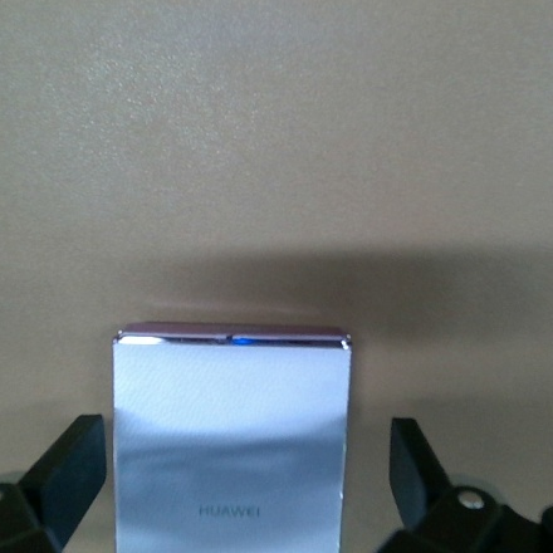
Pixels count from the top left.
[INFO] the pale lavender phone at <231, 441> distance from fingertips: 12 millimetres
